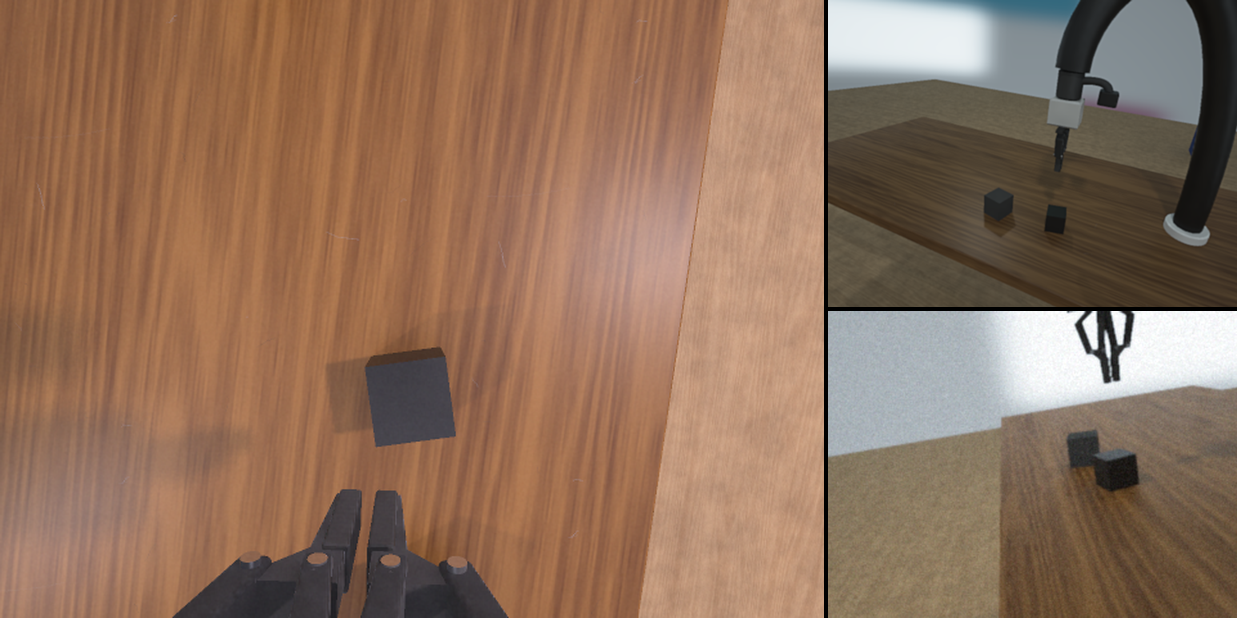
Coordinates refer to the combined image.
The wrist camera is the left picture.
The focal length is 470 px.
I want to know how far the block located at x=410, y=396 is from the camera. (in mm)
Close to 236 millimetres.
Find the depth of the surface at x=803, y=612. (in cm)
92.9 centimetres.
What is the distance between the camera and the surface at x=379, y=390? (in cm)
Looks like 23.6 centimetres.
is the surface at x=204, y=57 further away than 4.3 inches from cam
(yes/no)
Yes
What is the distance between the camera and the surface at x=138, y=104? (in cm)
The surface at x=138, y=104 sits about 27.1 centimetres away.
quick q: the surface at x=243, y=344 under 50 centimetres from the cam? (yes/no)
Yes
